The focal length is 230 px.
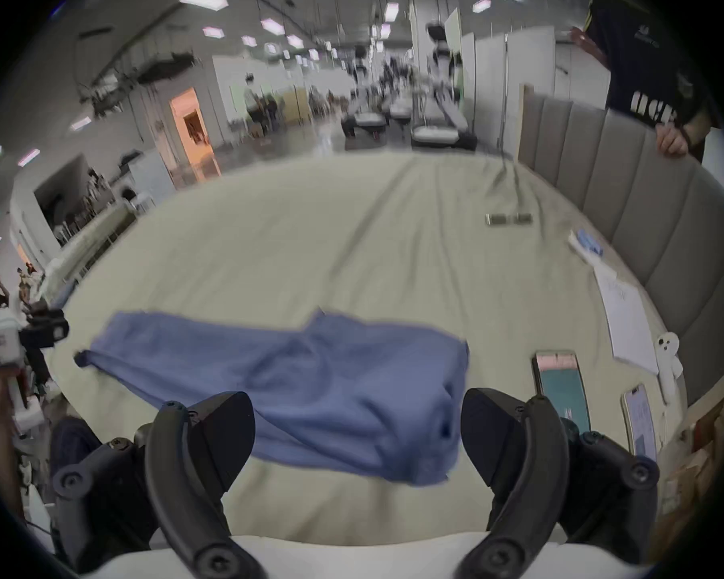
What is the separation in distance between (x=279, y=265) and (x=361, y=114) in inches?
149.99

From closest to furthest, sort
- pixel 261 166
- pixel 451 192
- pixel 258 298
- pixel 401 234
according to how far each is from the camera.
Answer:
pixel 258 298, pixel 401 234, pixel 451 192, pixel 261 166

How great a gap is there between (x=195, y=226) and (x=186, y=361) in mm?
506

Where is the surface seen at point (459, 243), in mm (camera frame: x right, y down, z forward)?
(177, -83, 387)

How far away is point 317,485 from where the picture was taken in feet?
0.538

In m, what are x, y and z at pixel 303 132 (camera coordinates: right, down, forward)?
(-1.403, -3.852, 4.613)

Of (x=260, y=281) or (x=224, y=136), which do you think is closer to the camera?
(x=260, y=281)

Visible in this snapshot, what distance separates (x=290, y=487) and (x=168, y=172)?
3.445 meters

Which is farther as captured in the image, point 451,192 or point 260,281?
point 451,192

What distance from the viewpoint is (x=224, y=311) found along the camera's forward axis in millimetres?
319

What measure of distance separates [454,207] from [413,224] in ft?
0.432

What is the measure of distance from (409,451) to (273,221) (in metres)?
0.512

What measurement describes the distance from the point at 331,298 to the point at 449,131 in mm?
2426

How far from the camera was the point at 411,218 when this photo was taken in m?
0.452

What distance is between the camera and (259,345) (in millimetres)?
259

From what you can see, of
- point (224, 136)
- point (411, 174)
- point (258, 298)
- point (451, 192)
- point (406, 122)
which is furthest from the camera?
point (224, 136)

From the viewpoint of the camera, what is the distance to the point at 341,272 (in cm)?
35.7

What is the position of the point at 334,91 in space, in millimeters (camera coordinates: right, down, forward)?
(-764, -5962, 5123)

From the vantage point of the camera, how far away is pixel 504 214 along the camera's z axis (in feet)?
1.484

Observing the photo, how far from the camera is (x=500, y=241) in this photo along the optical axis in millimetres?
388

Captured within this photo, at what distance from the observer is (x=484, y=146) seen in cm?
263.7

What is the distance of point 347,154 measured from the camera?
857 millimetres

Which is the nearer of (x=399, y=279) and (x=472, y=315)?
(x=472, y=315)
